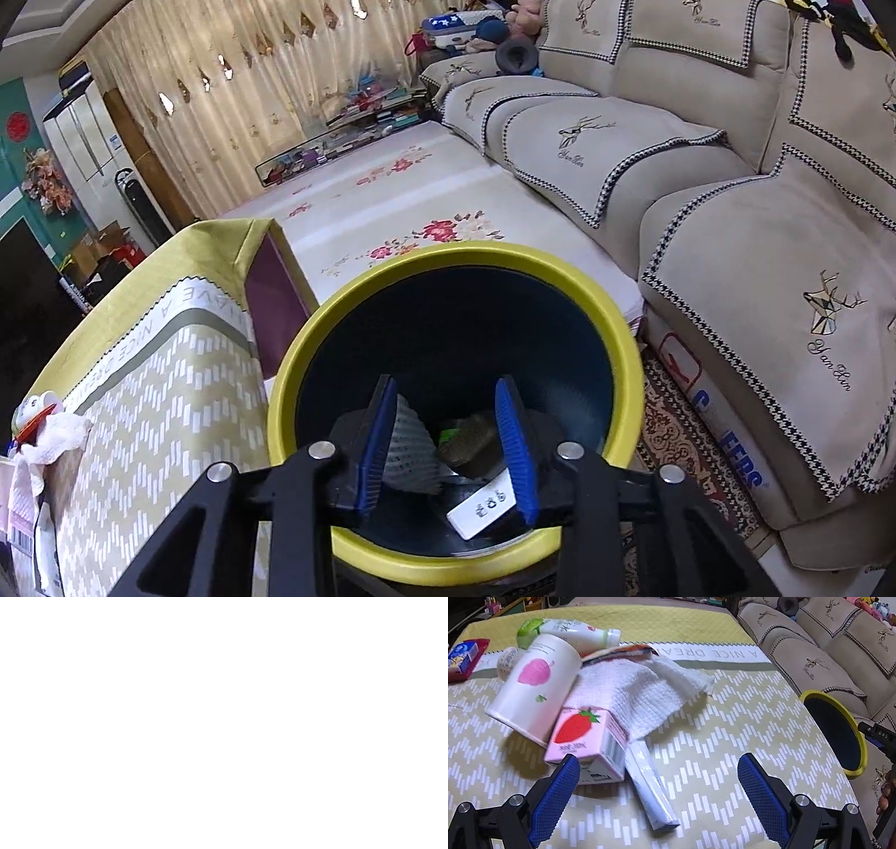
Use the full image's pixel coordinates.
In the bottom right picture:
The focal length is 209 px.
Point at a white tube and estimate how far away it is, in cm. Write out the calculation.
Pixel: (651, 790)
Edges: (636, 792), (662, 781)
Size in pixels = sqrt((662 - 636)^2 + (792 - 781)^2) = 28 px
Actual size: about 2.0 cm
Distance = focal length * actual size / size in pixels = 209 * 2.0 / 28 = 14.9 cm
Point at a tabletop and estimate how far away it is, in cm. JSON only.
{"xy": [725, 722], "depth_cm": 23.0}
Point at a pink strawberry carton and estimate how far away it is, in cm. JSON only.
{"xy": [587, 746], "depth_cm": 12.8}
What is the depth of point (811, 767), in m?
0.195
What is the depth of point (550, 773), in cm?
16.1
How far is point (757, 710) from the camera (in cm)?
25.3
